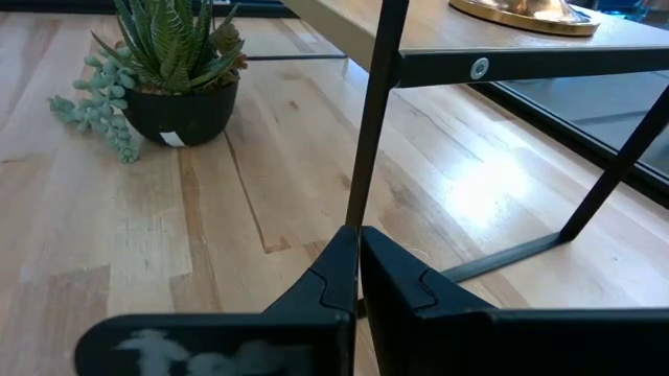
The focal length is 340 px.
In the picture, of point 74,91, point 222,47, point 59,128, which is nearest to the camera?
point 222,47

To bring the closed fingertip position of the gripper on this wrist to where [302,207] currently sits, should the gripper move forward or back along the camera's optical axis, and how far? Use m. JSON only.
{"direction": "forward", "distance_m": 0.147}

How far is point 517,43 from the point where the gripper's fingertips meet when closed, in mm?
89

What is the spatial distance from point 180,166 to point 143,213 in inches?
2.23

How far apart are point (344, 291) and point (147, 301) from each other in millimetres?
161

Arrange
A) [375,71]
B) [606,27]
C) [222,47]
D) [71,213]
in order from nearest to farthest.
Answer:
[375,71] → [606,27] → [71,213] → [222,47]

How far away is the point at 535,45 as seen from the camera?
0.12 m

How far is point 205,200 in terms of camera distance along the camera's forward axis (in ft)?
0.82

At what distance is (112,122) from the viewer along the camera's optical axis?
0.25 meters

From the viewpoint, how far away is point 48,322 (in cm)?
16.7

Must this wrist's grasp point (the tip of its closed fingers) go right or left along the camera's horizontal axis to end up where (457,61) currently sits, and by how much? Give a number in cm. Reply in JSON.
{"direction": "right", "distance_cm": 2.7}

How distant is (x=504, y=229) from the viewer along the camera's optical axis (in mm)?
267

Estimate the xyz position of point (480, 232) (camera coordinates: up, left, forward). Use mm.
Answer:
(-35, -113, 260)

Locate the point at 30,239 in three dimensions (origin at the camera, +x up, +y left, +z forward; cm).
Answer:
(-3.2, 18.3, 20.3)

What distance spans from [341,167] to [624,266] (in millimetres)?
229

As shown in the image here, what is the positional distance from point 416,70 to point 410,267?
0.183 feet

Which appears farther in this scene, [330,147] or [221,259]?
[330,147]

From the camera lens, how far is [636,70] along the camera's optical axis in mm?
151

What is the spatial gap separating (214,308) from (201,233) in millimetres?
58

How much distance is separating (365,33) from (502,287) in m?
0.19

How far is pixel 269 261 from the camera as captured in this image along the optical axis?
0.21m

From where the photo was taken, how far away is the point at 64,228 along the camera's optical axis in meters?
0.21

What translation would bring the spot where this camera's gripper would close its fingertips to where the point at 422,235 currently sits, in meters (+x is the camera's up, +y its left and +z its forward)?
(-0.017, -0.056, 0.141)

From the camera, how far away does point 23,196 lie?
228 millimetres

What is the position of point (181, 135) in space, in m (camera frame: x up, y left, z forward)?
(0.043, 0.124, 0.276)

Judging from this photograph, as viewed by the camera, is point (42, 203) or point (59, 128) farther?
point (59, 128)

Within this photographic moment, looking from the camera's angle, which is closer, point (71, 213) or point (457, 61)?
point (457, 61)
